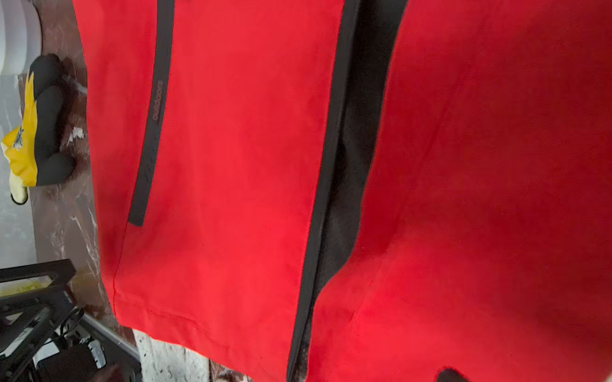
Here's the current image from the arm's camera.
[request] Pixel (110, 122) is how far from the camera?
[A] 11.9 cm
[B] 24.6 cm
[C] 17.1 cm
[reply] B
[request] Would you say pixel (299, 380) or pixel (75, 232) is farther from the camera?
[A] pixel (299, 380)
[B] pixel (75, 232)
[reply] B
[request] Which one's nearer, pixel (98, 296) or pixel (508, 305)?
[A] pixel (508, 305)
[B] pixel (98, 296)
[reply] A
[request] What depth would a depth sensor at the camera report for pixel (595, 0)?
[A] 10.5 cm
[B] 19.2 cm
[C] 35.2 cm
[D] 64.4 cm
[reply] A
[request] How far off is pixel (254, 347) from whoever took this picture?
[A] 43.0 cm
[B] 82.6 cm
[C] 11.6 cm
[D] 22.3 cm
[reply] D
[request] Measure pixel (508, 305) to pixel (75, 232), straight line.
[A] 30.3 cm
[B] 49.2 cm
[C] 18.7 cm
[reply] B
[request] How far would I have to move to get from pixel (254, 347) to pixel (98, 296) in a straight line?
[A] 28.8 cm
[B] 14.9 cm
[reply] A
